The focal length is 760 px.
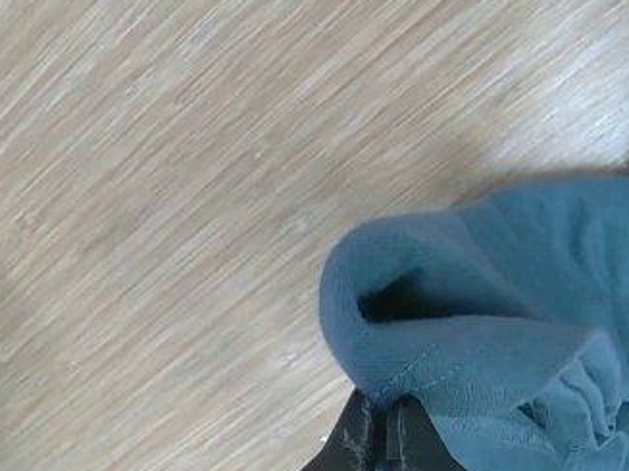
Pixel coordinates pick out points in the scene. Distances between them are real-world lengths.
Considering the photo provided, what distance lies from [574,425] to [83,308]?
0.218 metres

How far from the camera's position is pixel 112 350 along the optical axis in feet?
1.148

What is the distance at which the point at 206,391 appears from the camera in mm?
343

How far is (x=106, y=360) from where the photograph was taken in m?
0.352

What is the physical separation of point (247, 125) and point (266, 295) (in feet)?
0.230

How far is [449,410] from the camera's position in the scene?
161 millimetres

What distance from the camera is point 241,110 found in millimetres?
311

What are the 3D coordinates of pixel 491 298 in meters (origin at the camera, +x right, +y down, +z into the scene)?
(0.048, 0.017, 0.200)

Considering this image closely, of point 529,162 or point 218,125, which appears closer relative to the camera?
point 529,162

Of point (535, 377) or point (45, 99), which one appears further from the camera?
point (45, 99)

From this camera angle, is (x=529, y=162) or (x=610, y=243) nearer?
(x=610, y=243)

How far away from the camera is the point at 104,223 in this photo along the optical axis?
1.105 feet

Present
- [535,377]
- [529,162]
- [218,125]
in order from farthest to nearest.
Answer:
1. [218,125]
2. [529,162]
3. [535,377]

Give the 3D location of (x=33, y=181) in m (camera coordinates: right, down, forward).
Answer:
(-0.118, -0.022, 0.341)

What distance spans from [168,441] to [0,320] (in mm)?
94

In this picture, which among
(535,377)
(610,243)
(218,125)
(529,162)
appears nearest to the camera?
(535,377)

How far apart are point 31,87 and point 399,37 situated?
153 mm

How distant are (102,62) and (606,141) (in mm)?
200

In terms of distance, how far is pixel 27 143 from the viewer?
338 mm

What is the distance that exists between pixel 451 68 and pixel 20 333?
0.227m

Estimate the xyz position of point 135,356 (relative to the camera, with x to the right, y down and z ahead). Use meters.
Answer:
(-0.080, 0.055, 0.348)

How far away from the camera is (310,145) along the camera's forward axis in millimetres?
306

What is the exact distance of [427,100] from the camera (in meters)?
0.291
